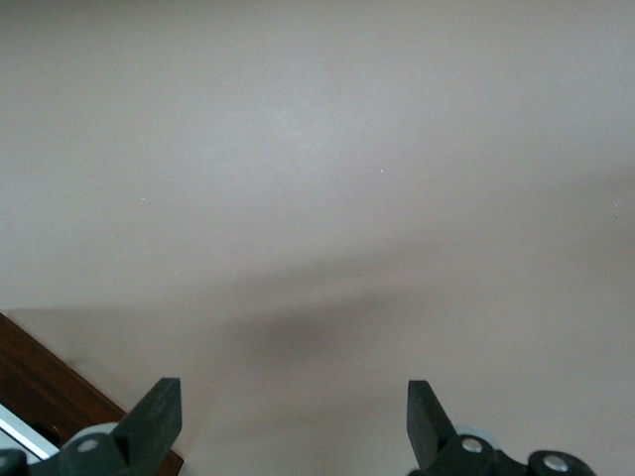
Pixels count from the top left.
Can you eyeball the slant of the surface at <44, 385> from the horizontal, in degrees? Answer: 81
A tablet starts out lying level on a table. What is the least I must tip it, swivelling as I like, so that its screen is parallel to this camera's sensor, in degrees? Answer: 10
